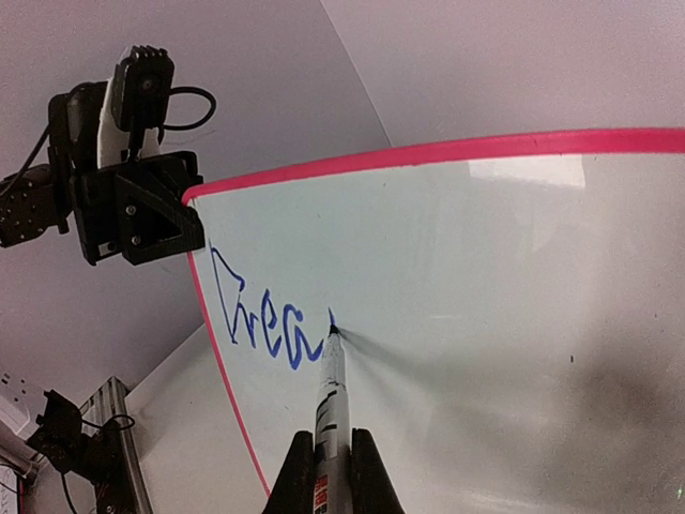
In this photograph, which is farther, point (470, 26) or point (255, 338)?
point (470, 26)

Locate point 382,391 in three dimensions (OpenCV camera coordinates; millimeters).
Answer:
(20, 54, 143)

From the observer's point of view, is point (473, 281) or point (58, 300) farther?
point (58, 300)

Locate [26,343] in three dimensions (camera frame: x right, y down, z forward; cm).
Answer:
(-54.0, 15.1, 48.0)

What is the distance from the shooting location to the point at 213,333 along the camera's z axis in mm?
232

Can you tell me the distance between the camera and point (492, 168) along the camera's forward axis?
3.45 inches

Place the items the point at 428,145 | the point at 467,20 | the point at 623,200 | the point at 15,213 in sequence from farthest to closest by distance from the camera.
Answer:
the point at 467,20
the point at 15,213
the point at 428,145
the point at 623,200

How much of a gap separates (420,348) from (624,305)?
6.9cm

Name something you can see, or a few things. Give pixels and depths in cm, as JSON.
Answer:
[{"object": "marker", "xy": [331, 392], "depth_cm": 11.4}]

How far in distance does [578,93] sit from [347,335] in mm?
494

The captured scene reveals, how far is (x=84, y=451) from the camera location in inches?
15.17

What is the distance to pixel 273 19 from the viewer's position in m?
0.610

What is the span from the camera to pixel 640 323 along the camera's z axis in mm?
70

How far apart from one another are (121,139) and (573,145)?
25.7 centimetres

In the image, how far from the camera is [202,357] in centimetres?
57.7

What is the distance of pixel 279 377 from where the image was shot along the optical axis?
19.2 centimetres

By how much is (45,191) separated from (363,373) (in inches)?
11.53

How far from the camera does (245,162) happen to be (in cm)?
65.6
